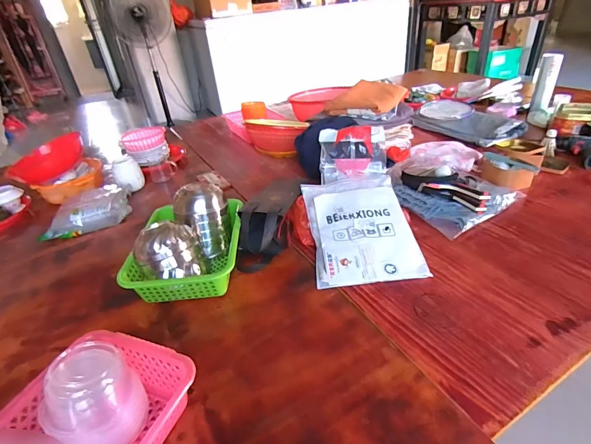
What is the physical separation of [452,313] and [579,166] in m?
0.809

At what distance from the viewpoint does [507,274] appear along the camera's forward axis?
697 mm

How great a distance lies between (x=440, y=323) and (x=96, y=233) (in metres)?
0.890

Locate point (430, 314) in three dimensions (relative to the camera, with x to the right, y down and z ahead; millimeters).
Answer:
(242, 165, 624)

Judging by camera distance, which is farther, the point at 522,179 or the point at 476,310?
the point at 522,179

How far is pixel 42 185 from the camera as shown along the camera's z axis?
3.706 ft

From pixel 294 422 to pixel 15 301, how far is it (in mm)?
698

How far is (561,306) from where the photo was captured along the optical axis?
615 millimetres

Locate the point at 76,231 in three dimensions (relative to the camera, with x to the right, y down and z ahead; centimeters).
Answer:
(-61.0, 2.8, 96.7)

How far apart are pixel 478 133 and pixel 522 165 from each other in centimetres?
36.8

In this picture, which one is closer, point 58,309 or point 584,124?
point 58,309

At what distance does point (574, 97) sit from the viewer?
1422 millimetres

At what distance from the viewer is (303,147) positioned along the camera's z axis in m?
1.074

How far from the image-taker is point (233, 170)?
50.05 inches

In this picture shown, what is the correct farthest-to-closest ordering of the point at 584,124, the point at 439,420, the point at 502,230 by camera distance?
1. the point at 584,124
2. the point at 502,230
3. the point at 439,420

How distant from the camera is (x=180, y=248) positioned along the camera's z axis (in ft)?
2.225

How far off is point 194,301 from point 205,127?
4.138 ft

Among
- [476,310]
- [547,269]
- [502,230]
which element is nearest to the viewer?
[476,310]

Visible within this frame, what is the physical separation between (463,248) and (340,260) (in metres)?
0.284

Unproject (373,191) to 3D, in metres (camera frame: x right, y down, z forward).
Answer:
(0.192, -0.075, 0.854)

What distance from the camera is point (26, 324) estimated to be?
0.687 m

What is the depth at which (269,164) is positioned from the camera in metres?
1.289

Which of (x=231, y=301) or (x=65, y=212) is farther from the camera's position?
(x=65, y=212)
